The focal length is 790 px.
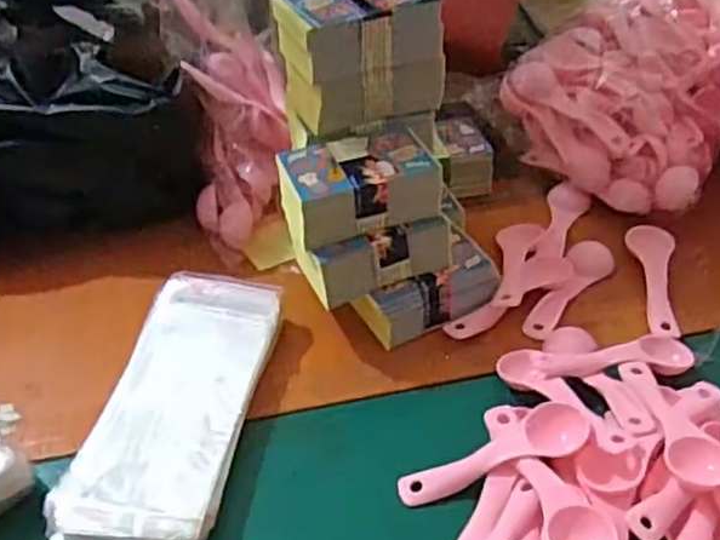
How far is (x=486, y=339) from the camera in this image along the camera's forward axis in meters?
0.535

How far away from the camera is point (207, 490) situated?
1.398ft

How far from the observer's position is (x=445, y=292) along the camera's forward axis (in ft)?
1.760

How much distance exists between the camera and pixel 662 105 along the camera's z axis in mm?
633

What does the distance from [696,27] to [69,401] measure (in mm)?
601

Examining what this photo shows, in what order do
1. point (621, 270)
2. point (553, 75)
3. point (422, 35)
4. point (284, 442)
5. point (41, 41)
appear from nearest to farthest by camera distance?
point (284, 442)
point (422, 35)
point (621, 270)
point (553, 75)
point (41, 41)

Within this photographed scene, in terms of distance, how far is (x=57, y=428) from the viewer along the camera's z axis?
48.6 cm

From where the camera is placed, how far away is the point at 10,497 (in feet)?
1.411

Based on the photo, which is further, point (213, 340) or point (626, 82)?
point (626, 82)

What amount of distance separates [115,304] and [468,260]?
0.252 metres

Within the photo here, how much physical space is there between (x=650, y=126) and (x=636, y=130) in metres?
0.011

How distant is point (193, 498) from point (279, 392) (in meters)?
0.099

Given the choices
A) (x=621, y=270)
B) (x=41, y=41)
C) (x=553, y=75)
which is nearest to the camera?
(x=621, y=270)

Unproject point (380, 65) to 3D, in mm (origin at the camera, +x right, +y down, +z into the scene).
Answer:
(13, -131, 516)

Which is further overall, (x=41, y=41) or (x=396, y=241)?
(x=41, y=41)

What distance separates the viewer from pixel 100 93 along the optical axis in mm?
566

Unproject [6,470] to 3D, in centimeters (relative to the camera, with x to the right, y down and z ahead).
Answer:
(-18.6, 10.6, 42.5)

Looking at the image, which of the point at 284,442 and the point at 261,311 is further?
the point at 261,311

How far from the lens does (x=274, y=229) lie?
0.605 meters

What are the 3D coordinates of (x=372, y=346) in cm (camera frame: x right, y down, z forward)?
(0.9, 5.3, 53.9)

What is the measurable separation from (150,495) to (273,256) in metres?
0.226

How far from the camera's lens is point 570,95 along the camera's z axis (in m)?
0.649

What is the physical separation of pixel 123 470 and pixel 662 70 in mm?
519
